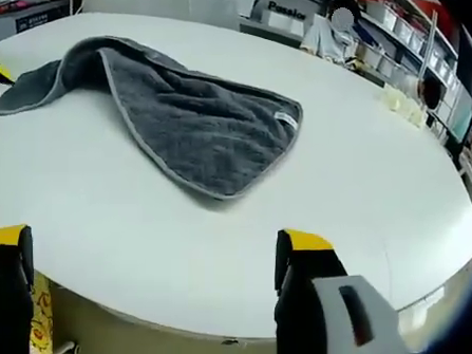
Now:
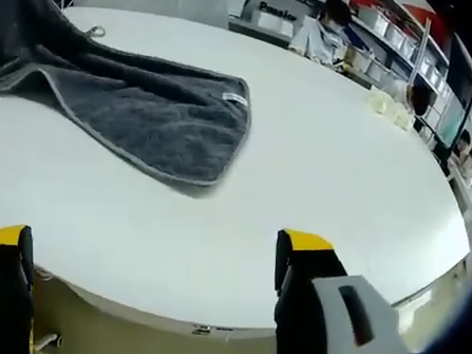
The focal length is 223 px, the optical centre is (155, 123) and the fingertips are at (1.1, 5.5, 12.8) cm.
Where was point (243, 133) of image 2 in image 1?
[279, 154]
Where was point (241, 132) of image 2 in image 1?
[277, 153]
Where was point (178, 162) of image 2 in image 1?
[200, 170]
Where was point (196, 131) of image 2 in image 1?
[229, 144]
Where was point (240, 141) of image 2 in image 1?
[273, 161]
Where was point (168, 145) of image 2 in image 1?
[195, 152]
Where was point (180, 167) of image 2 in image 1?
[199, 176]
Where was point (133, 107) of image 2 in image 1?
[172, 113]
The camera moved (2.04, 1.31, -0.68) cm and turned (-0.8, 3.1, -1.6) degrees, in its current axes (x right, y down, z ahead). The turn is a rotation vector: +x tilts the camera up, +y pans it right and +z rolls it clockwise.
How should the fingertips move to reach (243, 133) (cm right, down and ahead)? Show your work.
Same point in image 1: (279, 154)
Lens distortion: too large to triangulate
Depth by eye ≈ 32.0 cm
Right of the camera ≈ 13.4 cm
Down from the camera ≈ 1.6 cm
Offset = (right, down, depth) - fingertips = (13.4, 1.6, 32.0) - (1.1, 5.5, 12.8) = (12.3, -3.9, 19.2) cm
Is that point where the fingertips would close? no
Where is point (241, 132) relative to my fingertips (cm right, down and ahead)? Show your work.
Same point in image 1: (277, 153)
Lens distortion: too large to triangulate
Depth by eye ≈ 32.0 cm
Right of the camera ≈ 13.1 cm
Down from the camera ≈ 1.5 cm
Offset = (right, down, depth) - fingertips = (13.1, 1.5, 32.0) - (1.1, 5.5, 12.8) = (12.0, -4.0, 19.2) cm
Is that point where the fingertips would close? no
